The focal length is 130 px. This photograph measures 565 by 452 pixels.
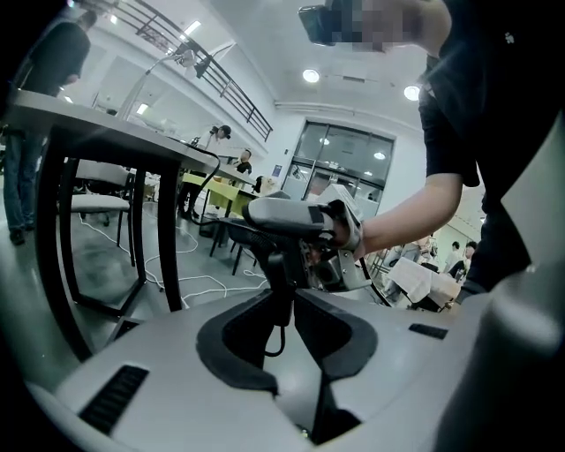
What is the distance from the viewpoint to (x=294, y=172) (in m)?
4.885

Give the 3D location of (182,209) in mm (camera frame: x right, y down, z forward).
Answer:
(-1949, -314, 2224)

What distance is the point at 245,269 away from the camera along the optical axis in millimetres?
1265

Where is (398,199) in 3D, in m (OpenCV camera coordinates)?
(3.578, -0.802, 3.330)

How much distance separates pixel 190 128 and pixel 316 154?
4579mm

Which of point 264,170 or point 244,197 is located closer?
point 244,197

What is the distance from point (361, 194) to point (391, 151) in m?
2.033

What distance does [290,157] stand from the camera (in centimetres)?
460.7

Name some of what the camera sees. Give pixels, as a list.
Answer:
- black-legged worktop [105,133]

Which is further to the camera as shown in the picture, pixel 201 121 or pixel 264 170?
pixel 264 170

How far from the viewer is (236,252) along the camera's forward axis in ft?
5.132

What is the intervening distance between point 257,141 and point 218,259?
4.444 meters

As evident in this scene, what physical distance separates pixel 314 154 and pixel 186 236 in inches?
190.49

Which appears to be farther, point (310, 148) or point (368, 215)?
point (310, 148)

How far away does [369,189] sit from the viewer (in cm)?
395.2

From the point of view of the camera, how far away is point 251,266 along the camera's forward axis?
137.2 centimetres

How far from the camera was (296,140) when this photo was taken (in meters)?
4.496

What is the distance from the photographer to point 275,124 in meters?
4.743
